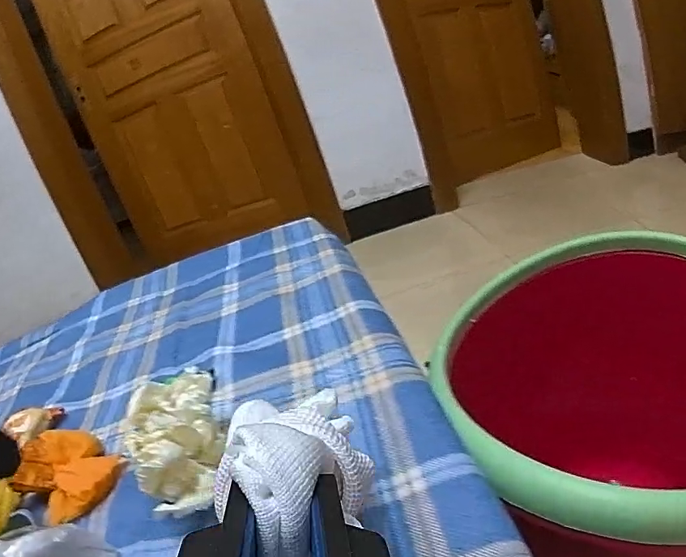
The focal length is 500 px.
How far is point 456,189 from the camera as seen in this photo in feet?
6.305

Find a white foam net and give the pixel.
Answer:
(296, 462)

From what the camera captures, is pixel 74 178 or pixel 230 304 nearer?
pixel 230 304

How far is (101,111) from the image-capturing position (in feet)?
6.089

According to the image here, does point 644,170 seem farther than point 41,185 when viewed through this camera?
Yes

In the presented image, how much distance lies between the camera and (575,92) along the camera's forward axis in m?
2.066

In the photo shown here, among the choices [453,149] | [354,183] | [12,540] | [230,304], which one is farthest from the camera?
[453,149]

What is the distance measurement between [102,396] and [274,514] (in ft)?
0.884

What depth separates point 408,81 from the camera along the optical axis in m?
1.701

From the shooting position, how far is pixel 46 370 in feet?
1.266

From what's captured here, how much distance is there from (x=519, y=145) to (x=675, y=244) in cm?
207.4

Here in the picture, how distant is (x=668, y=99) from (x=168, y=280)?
2.331 metres

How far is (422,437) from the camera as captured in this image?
0.669 ft

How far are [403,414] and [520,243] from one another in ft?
4.686

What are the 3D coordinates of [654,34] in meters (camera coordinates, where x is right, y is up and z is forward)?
(1.381, 1.129, 1.704)

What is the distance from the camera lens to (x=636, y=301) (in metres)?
0.331

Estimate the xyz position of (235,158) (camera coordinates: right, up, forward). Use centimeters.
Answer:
(-41.9, 49.1, 194.2)

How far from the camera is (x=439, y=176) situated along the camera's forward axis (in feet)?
6.131
